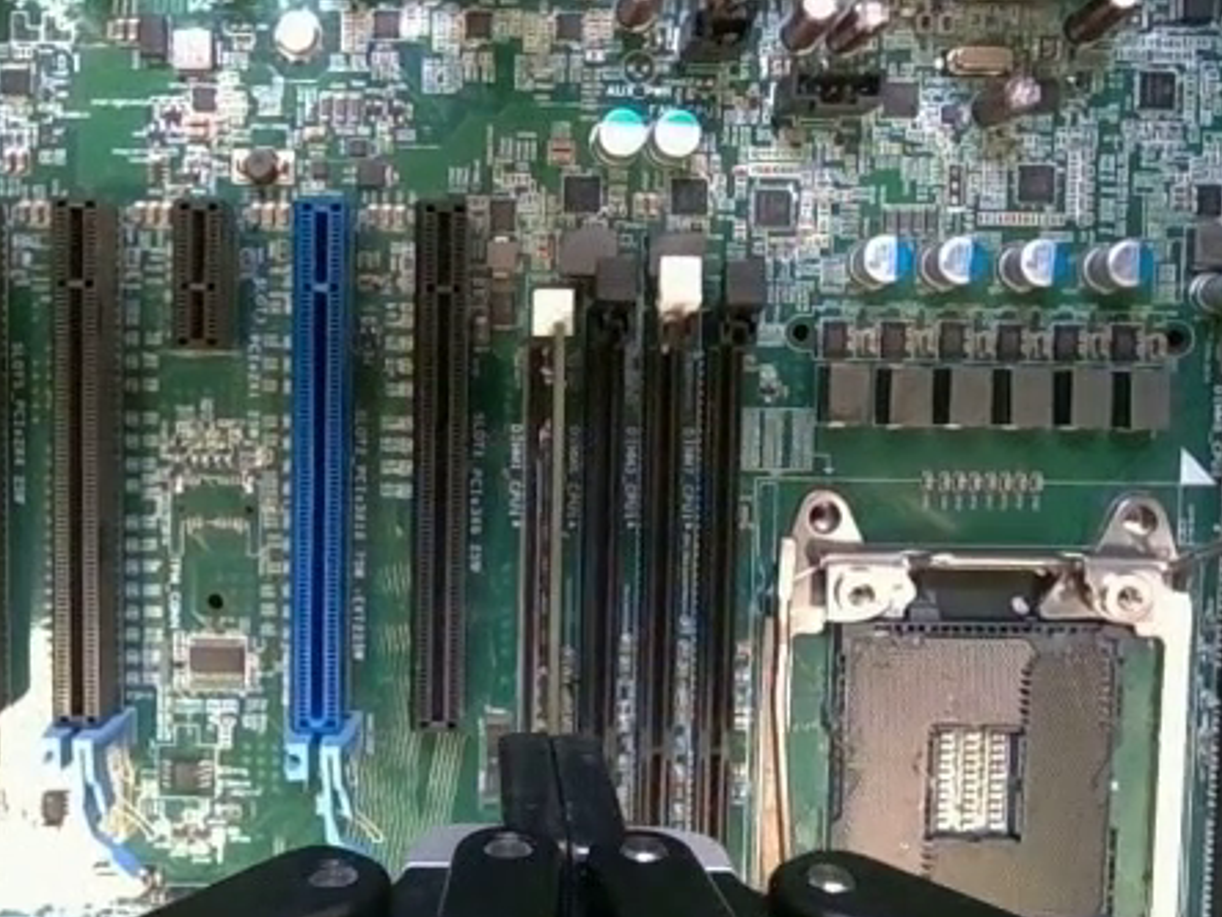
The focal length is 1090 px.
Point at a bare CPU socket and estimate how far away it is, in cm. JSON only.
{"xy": [978, 728], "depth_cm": 19.0}
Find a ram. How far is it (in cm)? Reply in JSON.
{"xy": [543, 538], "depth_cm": 18.9}
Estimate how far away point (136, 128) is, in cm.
18.8
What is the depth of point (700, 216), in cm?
18.8
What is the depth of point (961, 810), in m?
0.19
